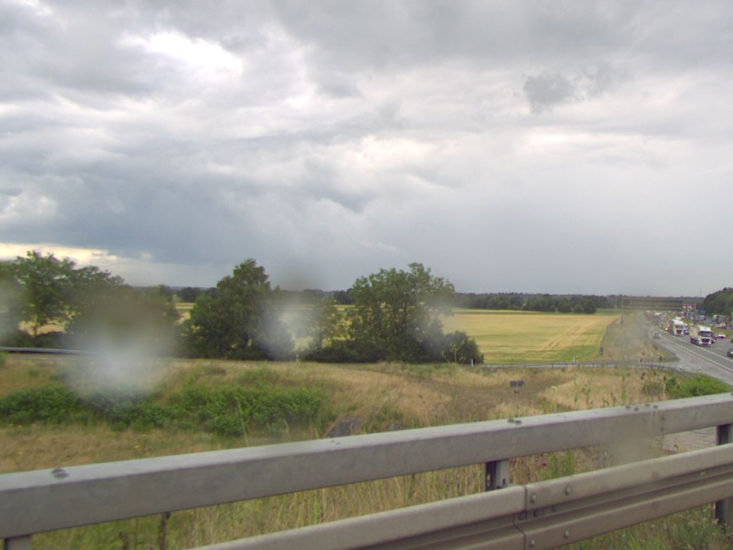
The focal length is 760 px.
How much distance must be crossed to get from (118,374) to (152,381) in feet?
13.6

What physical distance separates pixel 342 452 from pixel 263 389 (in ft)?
56.5

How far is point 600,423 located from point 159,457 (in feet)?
183

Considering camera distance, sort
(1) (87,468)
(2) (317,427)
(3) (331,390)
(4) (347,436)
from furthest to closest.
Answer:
(3) (331,390) → (2) (317,427) → (4) (347,436) → (1) (87,468)

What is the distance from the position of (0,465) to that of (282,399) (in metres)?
22.8

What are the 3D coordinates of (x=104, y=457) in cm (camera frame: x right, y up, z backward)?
(-1840, -1261, -5717)

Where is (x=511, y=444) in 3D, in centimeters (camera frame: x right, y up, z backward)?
(1038, -1171, -5294)

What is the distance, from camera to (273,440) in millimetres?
65953

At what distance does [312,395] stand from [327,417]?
13.2ft

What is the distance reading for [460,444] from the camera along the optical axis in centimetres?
5699

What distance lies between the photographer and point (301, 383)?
76608 millimetres

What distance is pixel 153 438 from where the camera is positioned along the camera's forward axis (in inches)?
2715

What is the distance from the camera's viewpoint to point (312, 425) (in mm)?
68348

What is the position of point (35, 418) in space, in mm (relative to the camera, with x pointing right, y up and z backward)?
(-30621, -13089, -76174)

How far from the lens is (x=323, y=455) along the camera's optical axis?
6047 cm

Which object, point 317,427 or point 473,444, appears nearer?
point 473,444

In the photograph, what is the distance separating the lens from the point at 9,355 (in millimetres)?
85207

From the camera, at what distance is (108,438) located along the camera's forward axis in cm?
6894

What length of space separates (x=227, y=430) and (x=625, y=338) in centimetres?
6479

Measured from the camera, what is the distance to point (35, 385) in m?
81.6

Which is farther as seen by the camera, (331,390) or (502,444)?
(331,390)

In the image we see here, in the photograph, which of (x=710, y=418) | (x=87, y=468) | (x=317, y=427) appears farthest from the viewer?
(x=317, y=427)

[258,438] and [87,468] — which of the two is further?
[258,438]
